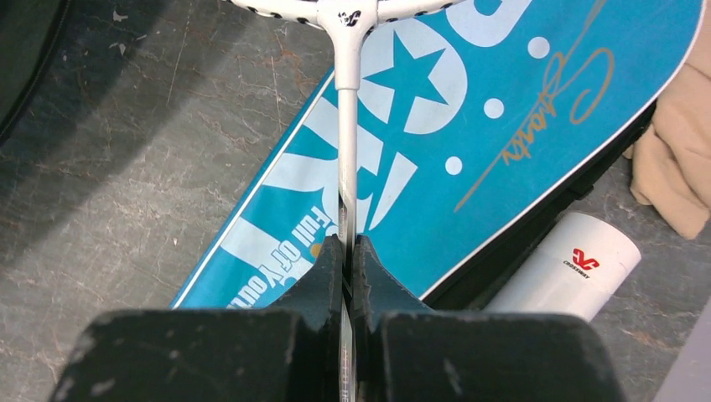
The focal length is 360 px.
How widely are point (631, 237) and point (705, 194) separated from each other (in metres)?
0.07

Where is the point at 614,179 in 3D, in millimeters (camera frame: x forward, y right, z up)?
(350, 254, 22)

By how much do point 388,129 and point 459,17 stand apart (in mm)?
116

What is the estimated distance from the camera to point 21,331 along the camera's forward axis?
0.904 ft

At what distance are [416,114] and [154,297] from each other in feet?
0.86

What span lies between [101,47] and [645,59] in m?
0.45

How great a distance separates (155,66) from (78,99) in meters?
0.06

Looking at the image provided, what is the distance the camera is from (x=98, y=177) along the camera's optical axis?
0.929ft

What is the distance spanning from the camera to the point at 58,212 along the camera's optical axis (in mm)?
279

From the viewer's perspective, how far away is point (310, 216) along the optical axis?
11.58 inches

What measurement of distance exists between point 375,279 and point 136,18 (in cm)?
31.0

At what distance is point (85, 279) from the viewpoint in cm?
28.2

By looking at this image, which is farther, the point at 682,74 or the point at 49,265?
the point at 682,74

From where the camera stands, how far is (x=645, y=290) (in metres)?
0.36

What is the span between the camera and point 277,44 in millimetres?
303

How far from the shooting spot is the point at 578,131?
1.022ft

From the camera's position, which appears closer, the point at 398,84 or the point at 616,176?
the point at 398,84

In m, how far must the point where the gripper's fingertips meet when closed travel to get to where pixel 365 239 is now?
0.01

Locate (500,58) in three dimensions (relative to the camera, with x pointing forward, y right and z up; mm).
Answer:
(313, 127, 125)

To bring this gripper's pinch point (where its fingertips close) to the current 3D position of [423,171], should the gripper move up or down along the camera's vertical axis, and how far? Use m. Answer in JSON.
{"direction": "up", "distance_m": 0.043}

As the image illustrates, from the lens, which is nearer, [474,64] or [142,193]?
[142,193]

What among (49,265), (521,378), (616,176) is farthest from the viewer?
(616,176)

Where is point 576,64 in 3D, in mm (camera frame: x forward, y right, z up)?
(312, 194, 120)

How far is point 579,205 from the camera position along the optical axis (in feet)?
1.13

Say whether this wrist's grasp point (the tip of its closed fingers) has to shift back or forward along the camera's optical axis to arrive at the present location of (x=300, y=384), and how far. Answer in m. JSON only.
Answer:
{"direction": "back", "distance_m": 0.108}

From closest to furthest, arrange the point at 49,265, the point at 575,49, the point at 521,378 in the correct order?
the point at 521,378, the point at 49,265, the point at 575,49

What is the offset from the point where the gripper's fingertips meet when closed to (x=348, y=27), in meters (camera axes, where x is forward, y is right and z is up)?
(-0.028, 0.000, 0.076)
